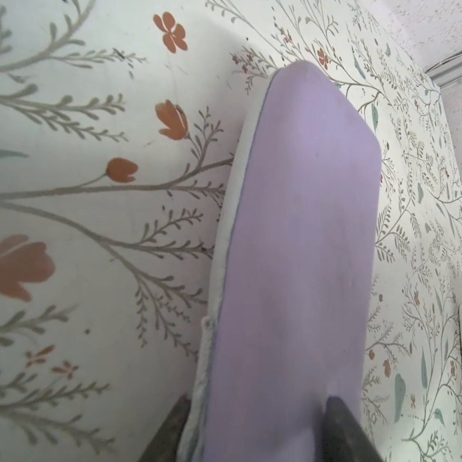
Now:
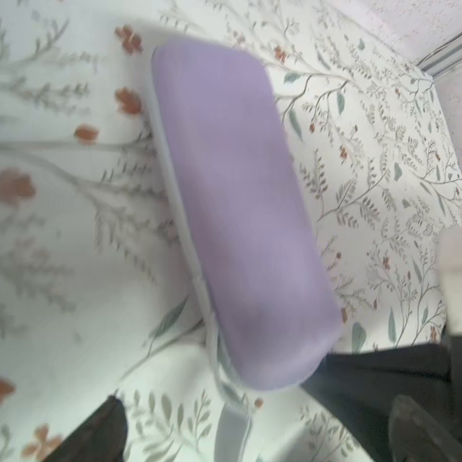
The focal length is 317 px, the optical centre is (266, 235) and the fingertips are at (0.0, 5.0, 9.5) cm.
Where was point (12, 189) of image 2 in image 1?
[19, 270]
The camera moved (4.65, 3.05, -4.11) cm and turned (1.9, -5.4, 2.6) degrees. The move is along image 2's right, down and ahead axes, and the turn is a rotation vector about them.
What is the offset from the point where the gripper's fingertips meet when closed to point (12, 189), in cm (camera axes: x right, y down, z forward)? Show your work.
Match in image 1: (19, 270)
Lens distortion: small
With the camera's turn undone = (19, 270) rotated by (-1.9, 5.4, -2.6) degrees = (65, 288)
Shift in y = 288 - 189 = 99 px
Pixels from centre = 288 - 235 = 53 px
Depth = (focal length * move down - pixels from centre * move ahead) / shift = (317 * 3.05 - 53 * (-4.11)) / 99 = (966.85 - (-217.83)) / 99 = 1184.68 / 99 = 12.0 cm
Right of the camera = (x - centre x) * depth / focal length = (12 - 266) * 12.0 / 317 = -9.6 cm
Down from the camera = (y - centre y) * depth / focal length = (189 - 235) * 12.0 / 317 = -1.7 cm
From the fingertips = (right, down, depth) - fingertips = (-9.6, -1.7, 12.0) - (0.0, 5.0, 9.5) = (-9.6, -6.7, 2.5) cm
Would the fingertips close on that exact spot? no
